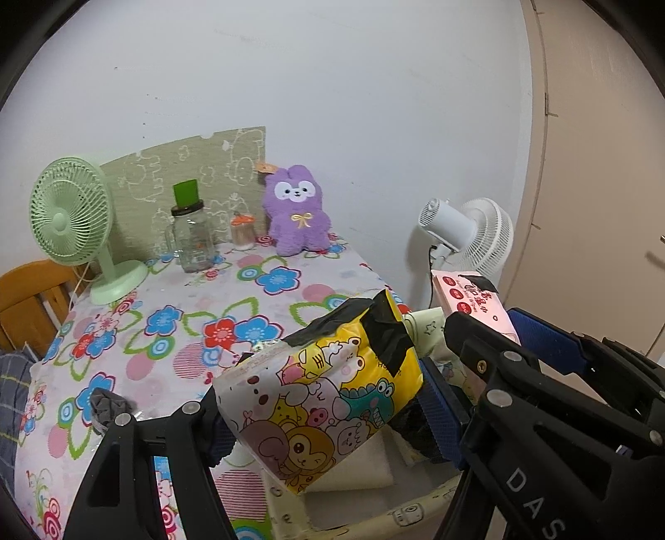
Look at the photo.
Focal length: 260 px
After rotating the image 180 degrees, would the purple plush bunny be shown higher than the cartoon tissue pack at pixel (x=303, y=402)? no
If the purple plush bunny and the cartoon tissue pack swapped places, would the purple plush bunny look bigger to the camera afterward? yes
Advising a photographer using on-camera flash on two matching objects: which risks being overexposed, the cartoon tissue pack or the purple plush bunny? the cartoon tissue pack
